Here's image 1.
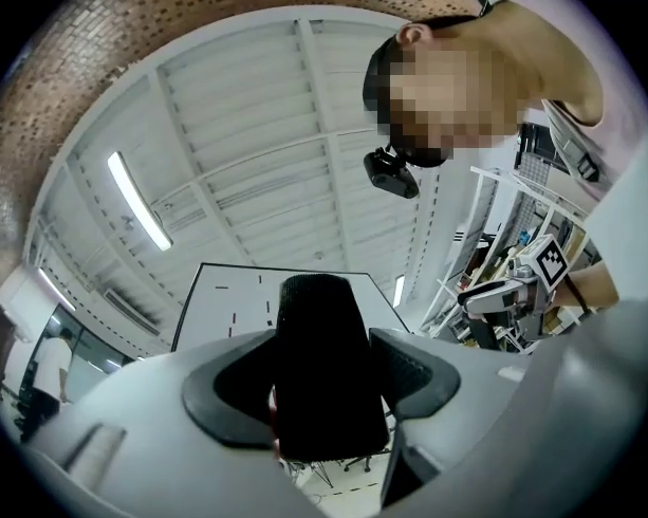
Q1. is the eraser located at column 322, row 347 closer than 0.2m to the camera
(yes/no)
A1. Yes

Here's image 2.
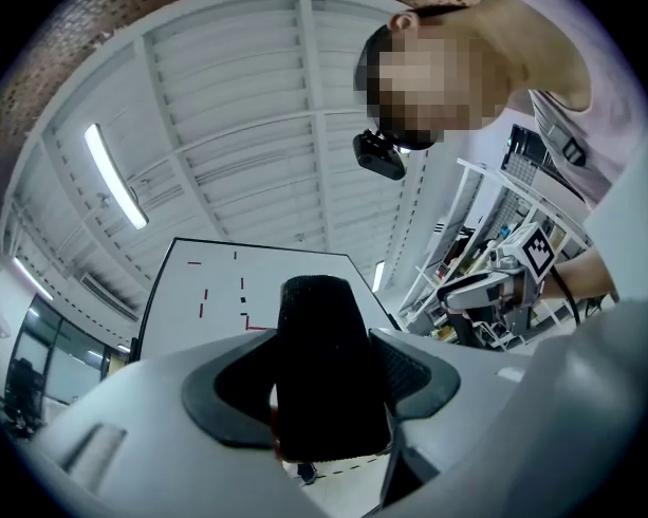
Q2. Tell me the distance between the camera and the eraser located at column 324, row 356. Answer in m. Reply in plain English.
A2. The eraser located at column 324, row 356 sits about 0.10m away.

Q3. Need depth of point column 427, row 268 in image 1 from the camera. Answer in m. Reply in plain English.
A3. About 3.80m from the camera.

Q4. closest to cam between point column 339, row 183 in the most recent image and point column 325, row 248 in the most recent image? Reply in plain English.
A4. Point column 339, row 183 in the most recent image, it seems.

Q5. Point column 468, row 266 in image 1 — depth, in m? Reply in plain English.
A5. I'd say 2.52m.

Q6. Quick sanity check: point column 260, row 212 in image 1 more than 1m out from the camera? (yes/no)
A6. Yes

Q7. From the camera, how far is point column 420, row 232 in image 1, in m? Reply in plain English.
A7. 3.04m from the camera.

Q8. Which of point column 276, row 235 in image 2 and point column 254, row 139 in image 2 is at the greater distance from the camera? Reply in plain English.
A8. The more distant is point column 276, row 235 in image 2.

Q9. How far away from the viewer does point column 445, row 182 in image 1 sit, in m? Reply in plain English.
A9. I'd estimate 2.37m.

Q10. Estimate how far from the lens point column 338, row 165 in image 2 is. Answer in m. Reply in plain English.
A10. Close to 1.95m.

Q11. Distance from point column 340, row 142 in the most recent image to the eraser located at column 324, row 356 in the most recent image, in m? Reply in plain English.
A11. Roughly 2.26m in a straight line.

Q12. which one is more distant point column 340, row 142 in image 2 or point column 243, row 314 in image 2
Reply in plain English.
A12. Point column 340, row 142 in image 2 is more distant.

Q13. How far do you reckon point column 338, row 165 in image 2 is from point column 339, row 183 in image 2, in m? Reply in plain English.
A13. 0.26m or so.

